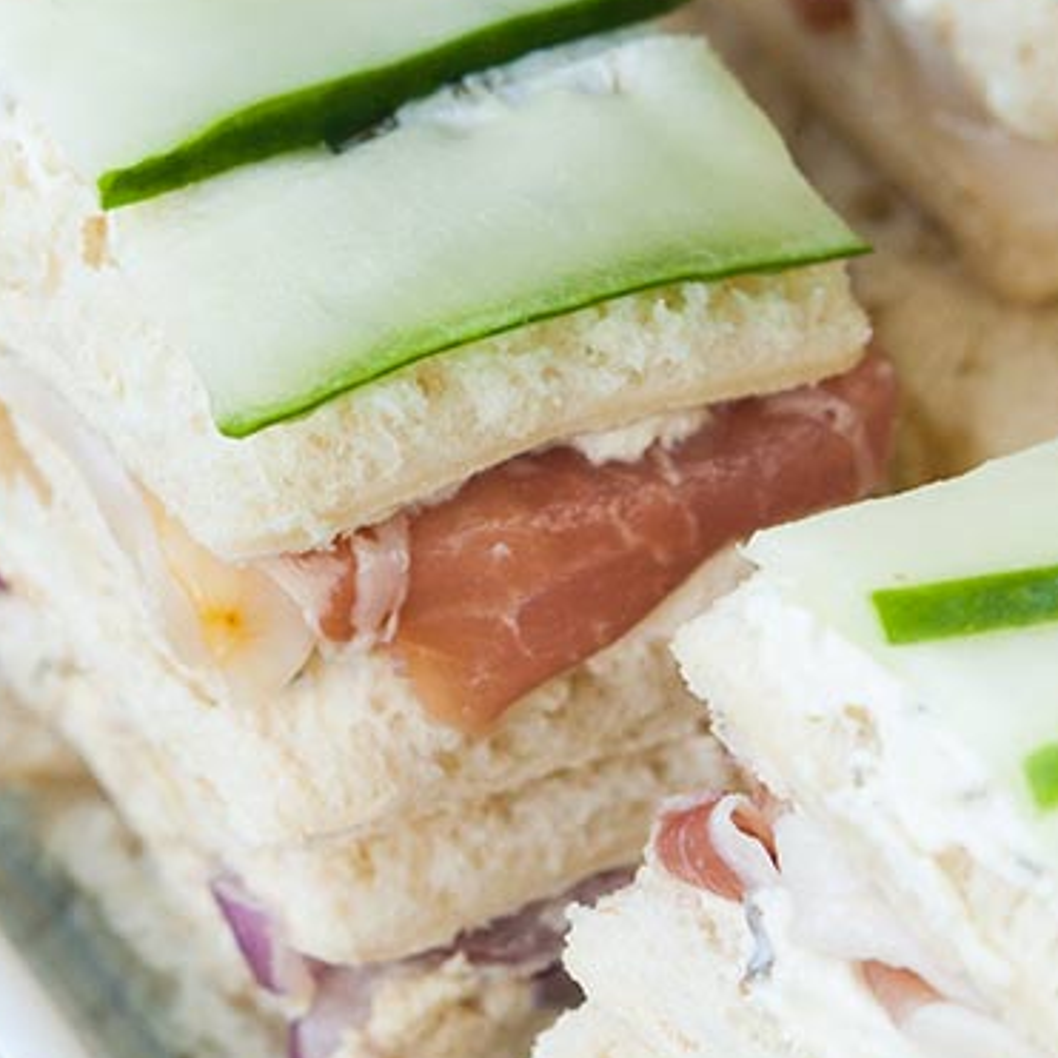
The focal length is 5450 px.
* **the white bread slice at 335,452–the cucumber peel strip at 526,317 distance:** 1.3 centimetres.
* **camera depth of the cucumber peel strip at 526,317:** 30.3 centimetres.
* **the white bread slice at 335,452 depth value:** 30.4 centimetres.
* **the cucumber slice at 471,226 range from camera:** 30.8 centimetres.
